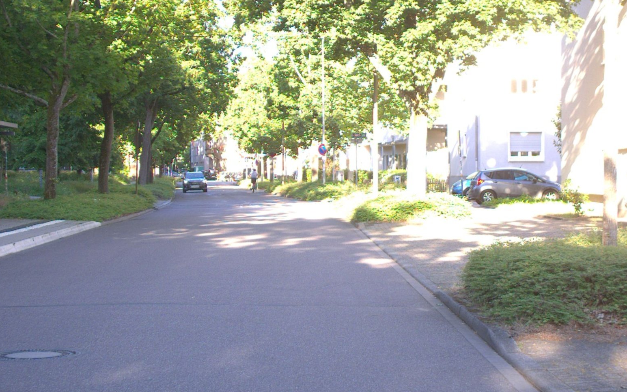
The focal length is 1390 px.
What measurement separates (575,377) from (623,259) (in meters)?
3.21

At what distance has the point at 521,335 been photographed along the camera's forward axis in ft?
41.7

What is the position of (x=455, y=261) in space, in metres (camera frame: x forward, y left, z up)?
(23.13, -2.37, -1.08)

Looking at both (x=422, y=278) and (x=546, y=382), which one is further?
(x=422, y=278)

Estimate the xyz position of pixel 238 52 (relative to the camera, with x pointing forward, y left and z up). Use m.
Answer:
(78.48, 4.27, 8.04)

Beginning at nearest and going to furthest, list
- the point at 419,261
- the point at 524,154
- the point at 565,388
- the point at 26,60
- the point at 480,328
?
the point at 565,388 < the point at 480,328 < the point at 419,261 < the point at 26,60 < the point at 524,154

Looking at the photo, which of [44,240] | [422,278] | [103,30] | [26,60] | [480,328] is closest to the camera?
[480,328]

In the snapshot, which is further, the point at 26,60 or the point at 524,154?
the point at 524,154

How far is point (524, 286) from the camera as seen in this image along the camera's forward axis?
13242 millimetres

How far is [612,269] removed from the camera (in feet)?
43.3

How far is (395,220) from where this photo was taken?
36.3 metres

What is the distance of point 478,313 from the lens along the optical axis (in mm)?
14573

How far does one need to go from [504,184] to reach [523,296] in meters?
44.9

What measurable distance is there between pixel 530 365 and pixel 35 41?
103 ft

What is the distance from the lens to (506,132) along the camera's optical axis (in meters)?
69.8

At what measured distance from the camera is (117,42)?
43.0m

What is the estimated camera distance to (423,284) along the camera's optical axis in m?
19.3

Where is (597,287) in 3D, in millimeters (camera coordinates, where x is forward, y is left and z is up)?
(13047, -2673, -848)

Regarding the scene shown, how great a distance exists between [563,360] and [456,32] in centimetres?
2590

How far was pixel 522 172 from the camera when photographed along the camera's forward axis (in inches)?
2283

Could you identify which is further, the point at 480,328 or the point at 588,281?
the point at 480,328

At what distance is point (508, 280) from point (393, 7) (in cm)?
2683

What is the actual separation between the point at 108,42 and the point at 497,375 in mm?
30025
